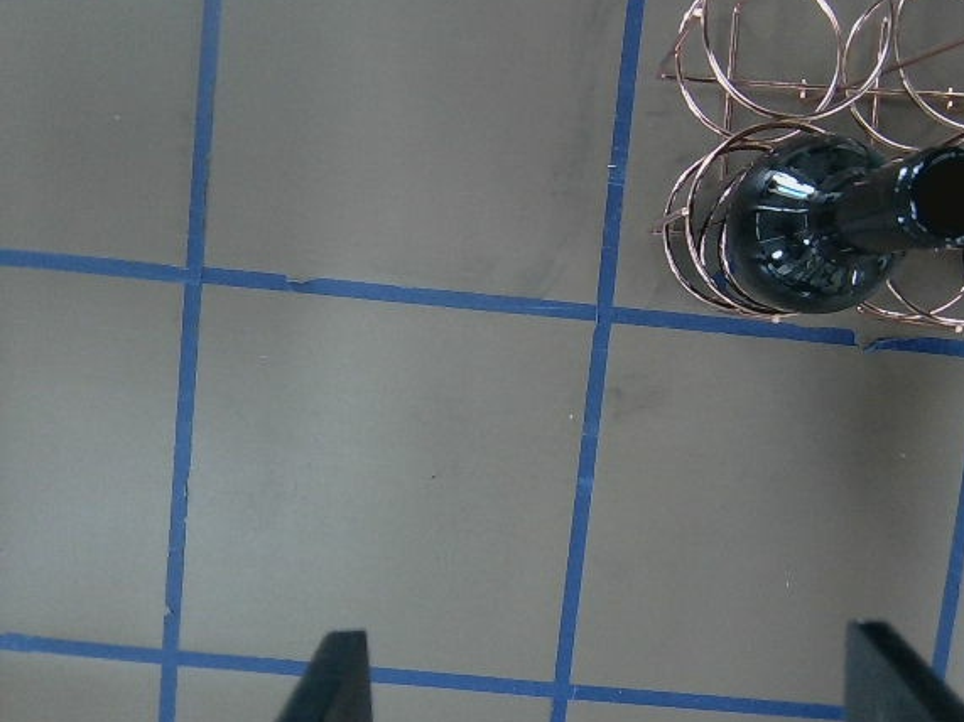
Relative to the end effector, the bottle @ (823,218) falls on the right.
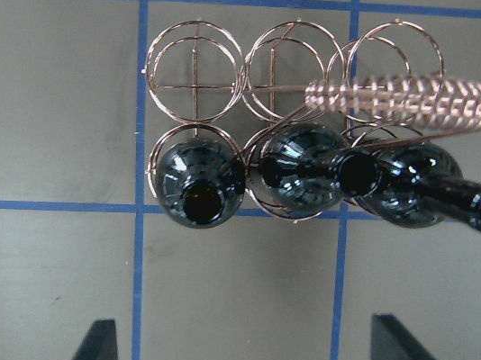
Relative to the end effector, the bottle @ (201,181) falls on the left.
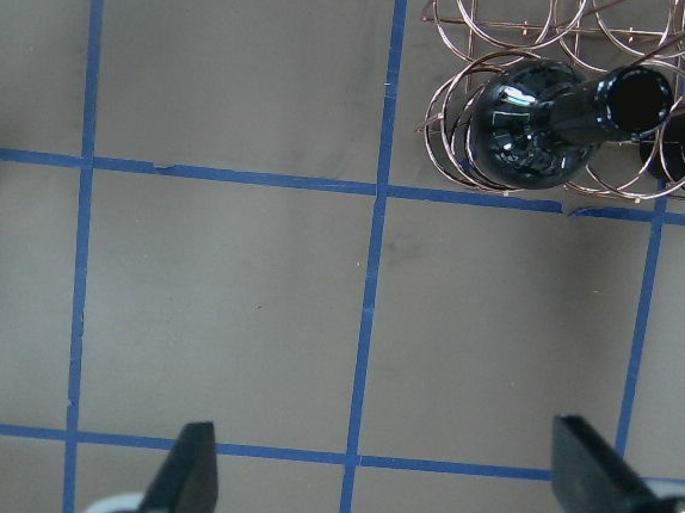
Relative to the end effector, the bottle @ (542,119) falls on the right.
